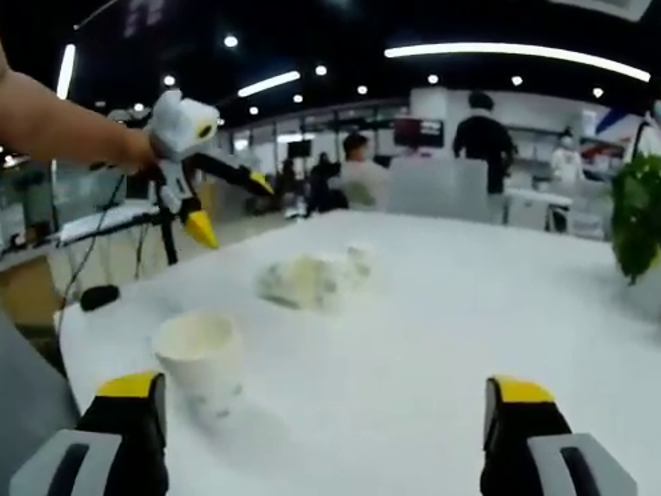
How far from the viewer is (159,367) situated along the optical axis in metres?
0.28

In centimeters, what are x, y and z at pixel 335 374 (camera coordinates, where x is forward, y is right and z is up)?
(28.5, 0.6, -13.6)

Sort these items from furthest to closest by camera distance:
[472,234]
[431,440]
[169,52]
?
[472,234], [169,52], [431,440]

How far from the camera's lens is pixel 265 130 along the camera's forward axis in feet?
17.82

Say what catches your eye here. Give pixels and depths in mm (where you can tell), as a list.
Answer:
- white table [440,331]: 351 mm
- white paper cup [199,355]

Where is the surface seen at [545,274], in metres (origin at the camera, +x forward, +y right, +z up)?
(0.504, 0.489, -0.055)

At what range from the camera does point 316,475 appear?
163 millimetres

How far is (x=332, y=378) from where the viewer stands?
0.28 m

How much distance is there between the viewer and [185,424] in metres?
0.20

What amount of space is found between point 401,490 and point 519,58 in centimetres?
525.2

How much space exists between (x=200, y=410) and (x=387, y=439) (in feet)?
0.52

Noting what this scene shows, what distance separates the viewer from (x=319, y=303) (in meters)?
0.42

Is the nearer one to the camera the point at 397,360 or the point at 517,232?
the point at 397,360

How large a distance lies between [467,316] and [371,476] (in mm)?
289

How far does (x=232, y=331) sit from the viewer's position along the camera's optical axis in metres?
0.20

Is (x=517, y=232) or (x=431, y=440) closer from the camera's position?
(x=431, y=440)

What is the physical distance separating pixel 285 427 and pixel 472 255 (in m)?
0.61

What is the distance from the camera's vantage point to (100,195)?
436.0 centimetres
